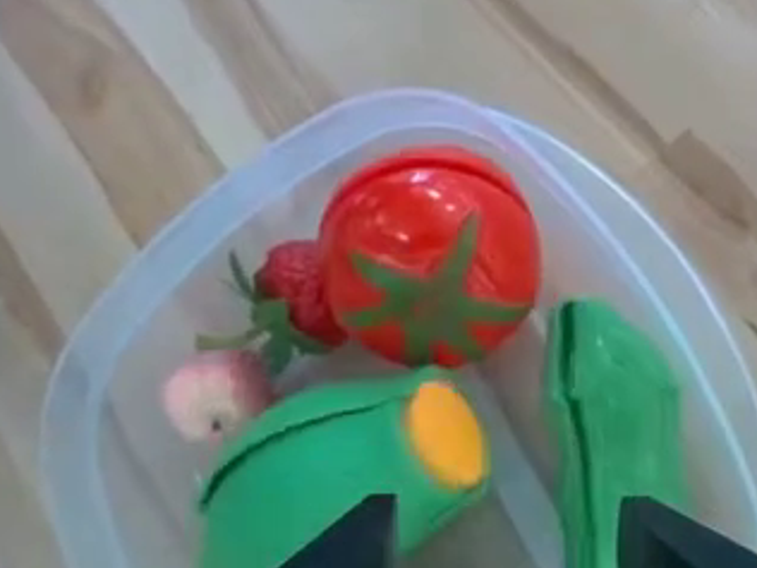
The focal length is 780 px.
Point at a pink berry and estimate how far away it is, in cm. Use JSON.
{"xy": [207, 399], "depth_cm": 21.5}
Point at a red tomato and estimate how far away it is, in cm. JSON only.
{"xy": [430, 250], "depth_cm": 17.4}
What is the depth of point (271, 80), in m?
0.253
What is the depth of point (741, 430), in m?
0.199
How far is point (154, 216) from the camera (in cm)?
26.6
